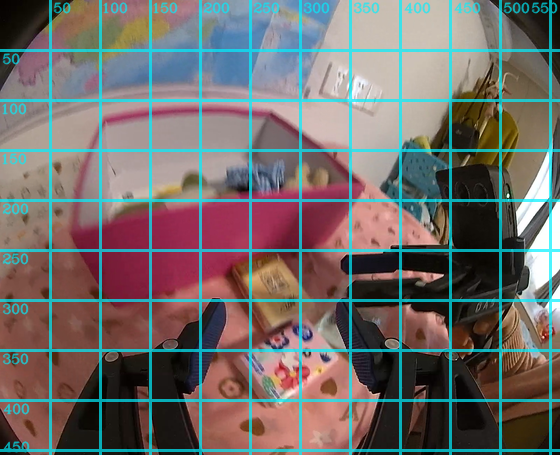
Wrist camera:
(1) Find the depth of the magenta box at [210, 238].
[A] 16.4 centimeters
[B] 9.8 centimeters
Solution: A
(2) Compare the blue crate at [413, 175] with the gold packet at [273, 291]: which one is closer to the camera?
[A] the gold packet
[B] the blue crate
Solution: A
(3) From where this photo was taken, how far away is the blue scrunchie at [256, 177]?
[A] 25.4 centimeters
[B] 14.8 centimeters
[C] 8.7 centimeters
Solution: A
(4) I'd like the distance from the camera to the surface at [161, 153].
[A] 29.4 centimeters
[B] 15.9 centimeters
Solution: A
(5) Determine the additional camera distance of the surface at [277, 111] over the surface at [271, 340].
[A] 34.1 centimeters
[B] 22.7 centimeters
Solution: B
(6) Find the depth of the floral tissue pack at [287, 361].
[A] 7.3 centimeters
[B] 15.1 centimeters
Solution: B
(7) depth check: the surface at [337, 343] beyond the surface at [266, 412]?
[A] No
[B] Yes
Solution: B
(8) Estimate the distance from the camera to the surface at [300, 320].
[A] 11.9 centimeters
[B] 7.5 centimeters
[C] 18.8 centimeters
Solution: C
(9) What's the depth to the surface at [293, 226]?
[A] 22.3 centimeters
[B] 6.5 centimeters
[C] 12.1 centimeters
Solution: A
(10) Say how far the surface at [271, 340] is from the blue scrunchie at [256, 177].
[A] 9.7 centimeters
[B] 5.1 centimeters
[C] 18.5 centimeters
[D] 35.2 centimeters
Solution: C
